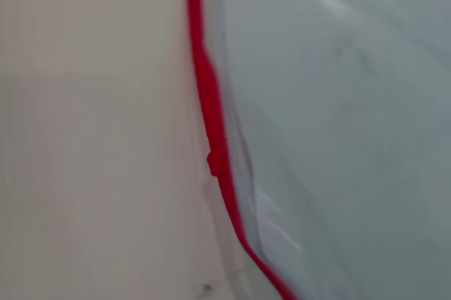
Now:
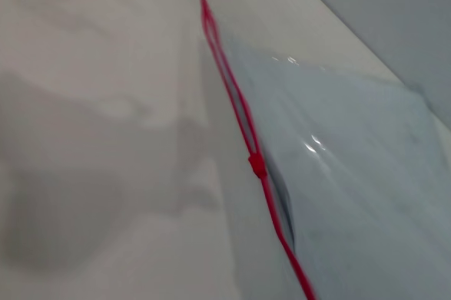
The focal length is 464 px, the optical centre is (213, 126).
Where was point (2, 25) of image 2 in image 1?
out of view
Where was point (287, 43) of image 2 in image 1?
out of view
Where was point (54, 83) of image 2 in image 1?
out of view
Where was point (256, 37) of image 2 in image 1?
out of view
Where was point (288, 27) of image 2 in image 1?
out of view
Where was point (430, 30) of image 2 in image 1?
out of view
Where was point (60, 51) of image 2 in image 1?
out of view
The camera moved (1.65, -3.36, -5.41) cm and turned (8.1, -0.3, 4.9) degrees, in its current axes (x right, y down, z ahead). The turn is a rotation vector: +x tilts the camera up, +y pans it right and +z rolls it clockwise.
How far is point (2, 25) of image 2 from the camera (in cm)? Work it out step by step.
Match in image 1: out of view, so can't triangulate
Depth by eye ≈ 35.7 cm
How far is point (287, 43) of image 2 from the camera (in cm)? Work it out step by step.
Match in image 1: out of view, so can't triangulate
Depth by eye ≈ 42.7 cm
